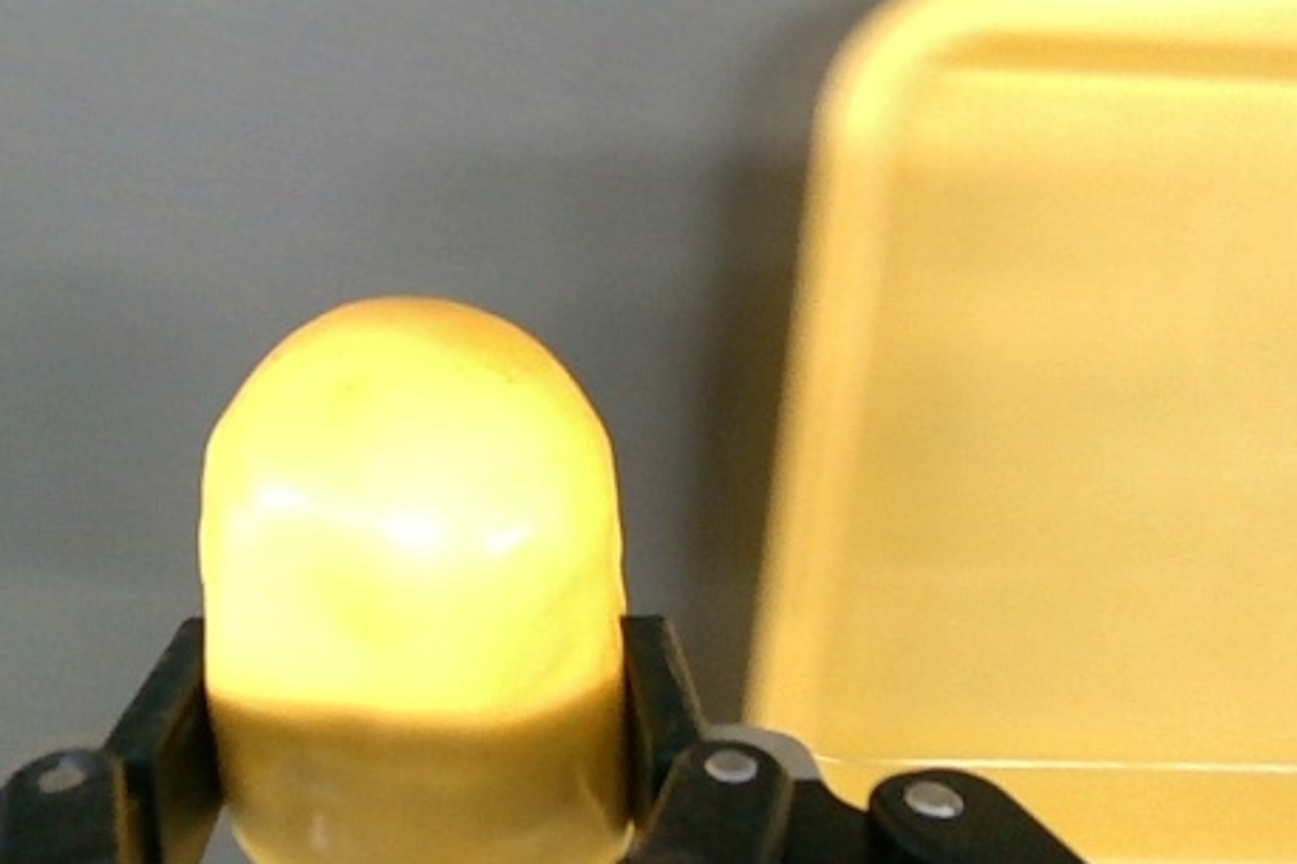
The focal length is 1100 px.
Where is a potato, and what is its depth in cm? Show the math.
Location: (406, 488)
Opposite edges: (206, 635), (619, 628)
Span in the image = sqrt((619 - 206)^2 + (635 - 628)^2) = 413 px
Physical span: about 5.3 cm
Depth = focal length * physical span / span in the image = 1100 * 5.3 / 413 = 14.1 cm
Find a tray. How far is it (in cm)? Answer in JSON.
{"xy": [1117, 465], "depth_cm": 31.3}
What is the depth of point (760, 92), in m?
0.28
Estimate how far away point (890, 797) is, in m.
0.11
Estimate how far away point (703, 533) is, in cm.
31.9
